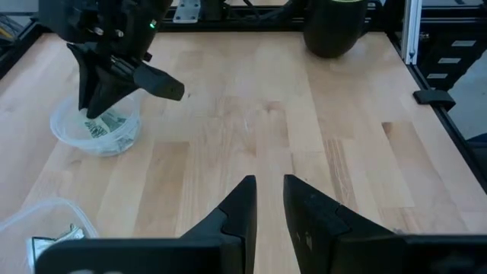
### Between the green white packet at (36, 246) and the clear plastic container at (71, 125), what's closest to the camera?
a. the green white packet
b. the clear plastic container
a

